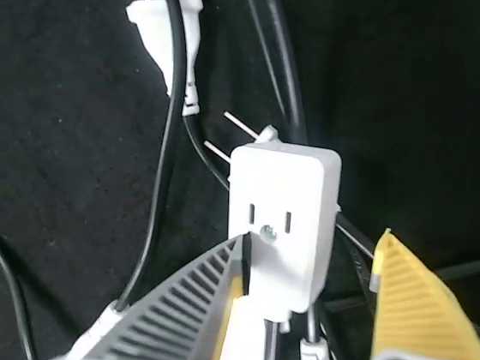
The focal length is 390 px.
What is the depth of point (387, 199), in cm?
13.9
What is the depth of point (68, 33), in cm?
14.4
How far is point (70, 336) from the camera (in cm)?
15.6
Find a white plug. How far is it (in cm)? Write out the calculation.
Position in the image: (285, 184)
Edges: (272, 321), (287, 144)
Size in the image = √((287 - 272)² + (321 - 144)²) = 178 px
Real size ≈ 5.4 cm
Depth = focal length × real size / size in the image = 390 × 5.4 / 178 = 11.8 cm
